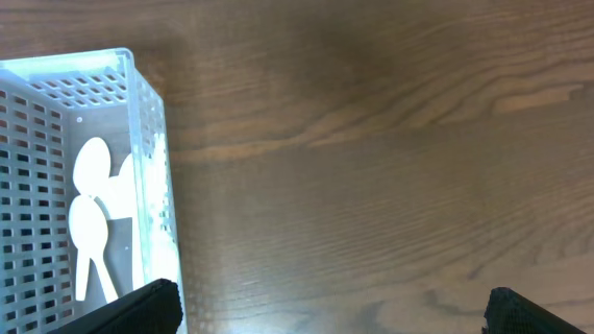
| the white spoon at 91,171 L/R | left |
| tool tip to the white spoon at 91,171 along axis | 25.6 centimetres |
